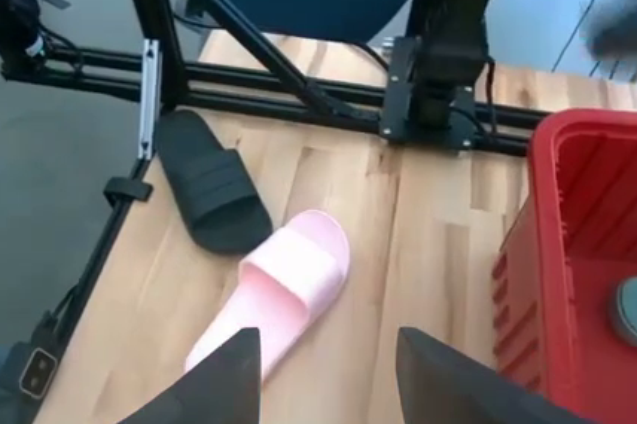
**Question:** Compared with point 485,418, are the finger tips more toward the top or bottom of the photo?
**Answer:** The finger tips are nearer the top of the photo than point 485,418.

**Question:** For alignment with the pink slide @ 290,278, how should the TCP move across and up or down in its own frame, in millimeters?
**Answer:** Go 11 millimeters to the left and 143 millimeters down.

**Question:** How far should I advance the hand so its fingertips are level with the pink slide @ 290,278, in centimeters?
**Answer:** 37.9 centimeters or so.

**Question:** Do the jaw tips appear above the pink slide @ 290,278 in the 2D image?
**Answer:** No.

